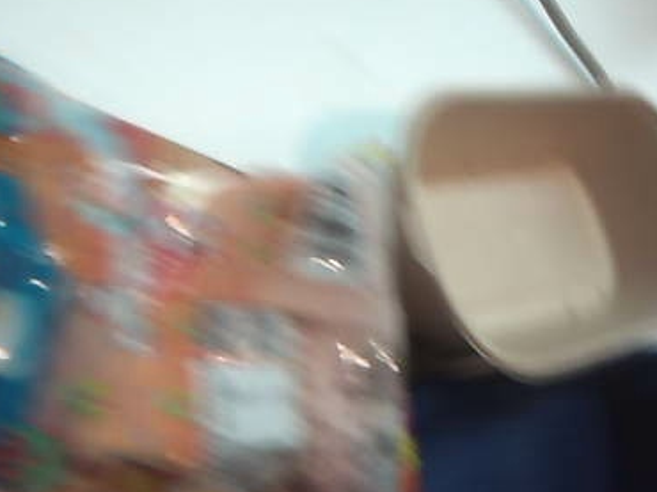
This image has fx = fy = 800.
Range to the chips at (123, 334)? (Unit: cm)

18.9 centimeters

Which is further into the scene, the point at (256, 16) or the point at (537, 68)?

the point at (537, 68)

Compute the norm of the vector from the chips at (123, 334) to the point at (206, 380). (Unit: cm)

2.4 centimeters

Which is more close to camera, the point at (206, 380) or the point at (645, 182)?

the point at (206, 380)

Work out how far the point at (295, 217) is from the camera's viewpoint. (Unit: cm)

22.8 centimeters

